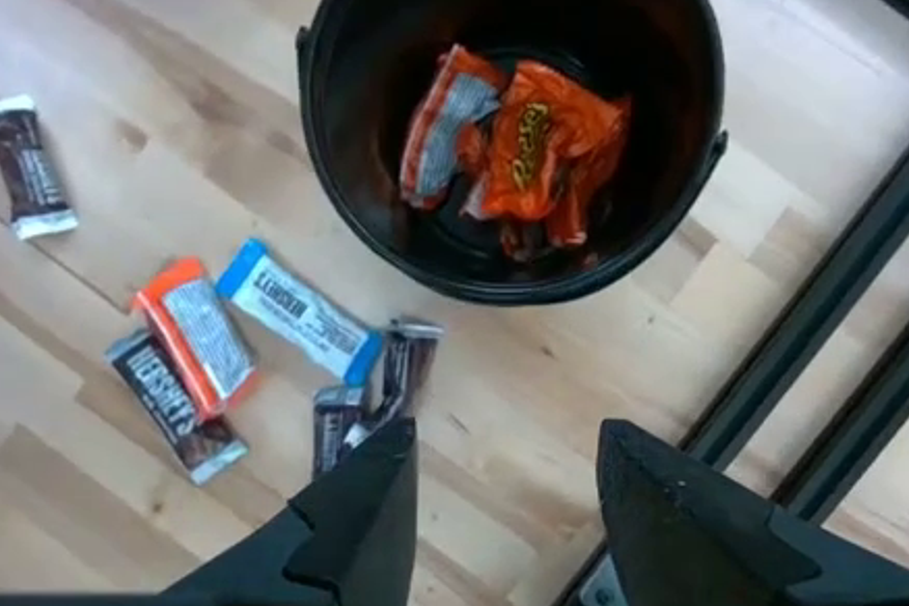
1. find the forward offset of the black basket located at (x=366, y=135) from the fingertips along the approach axis
0.221 m
2. sideways + vertical offset from gripper axis to the black basket located at (x=366, y=135)
0.054 m to the left; 0.036 m up
